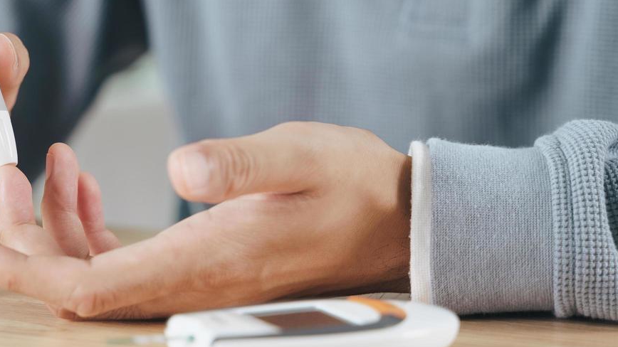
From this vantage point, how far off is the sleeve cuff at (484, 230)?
Around 54.9 cm
